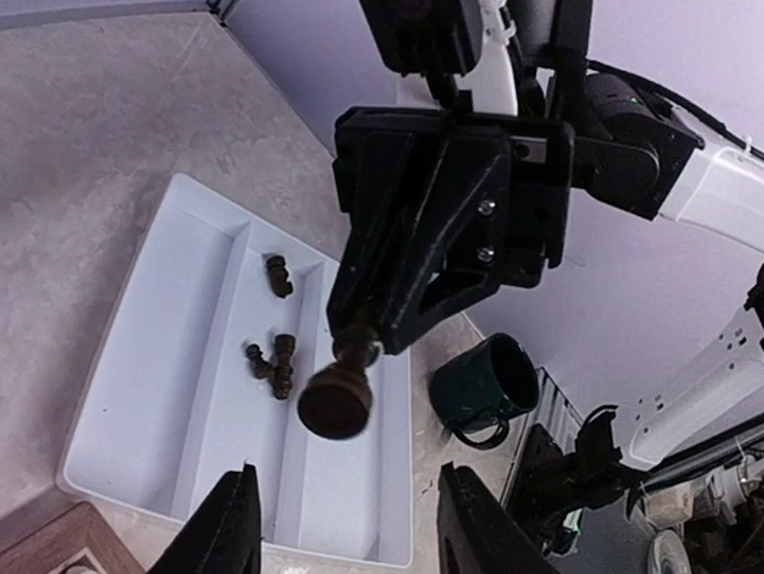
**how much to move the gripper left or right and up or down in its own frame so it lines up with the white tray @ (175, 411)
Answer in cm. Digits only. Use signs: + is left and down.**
[11.7, 16.7]

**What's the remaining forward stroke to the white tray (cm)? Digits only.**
18.2

